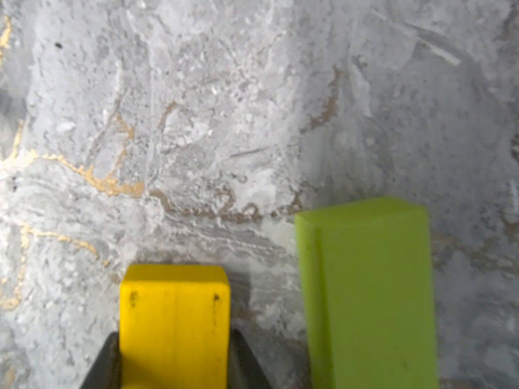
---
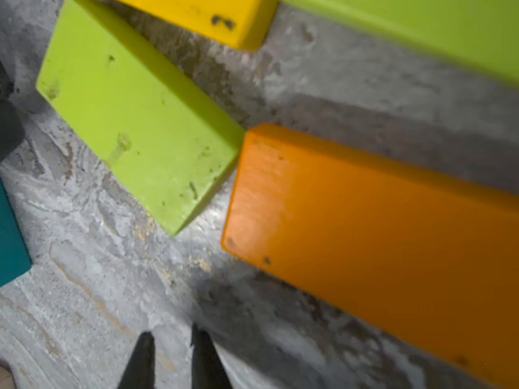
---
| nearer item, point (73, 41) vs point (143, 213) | Point (73, 41). |
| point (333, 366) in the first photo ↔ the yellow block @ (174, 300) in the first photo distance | 0.05 m. |
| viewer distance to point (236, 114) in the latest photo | 0.08 m. |
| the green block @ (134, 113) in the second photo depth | 0.07 m. |
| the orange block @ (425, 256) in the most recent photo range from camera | 0.07 m. |
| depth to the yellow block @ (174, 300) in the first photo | 0.08 m. |
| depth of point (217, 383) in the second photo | 0.08 m. |
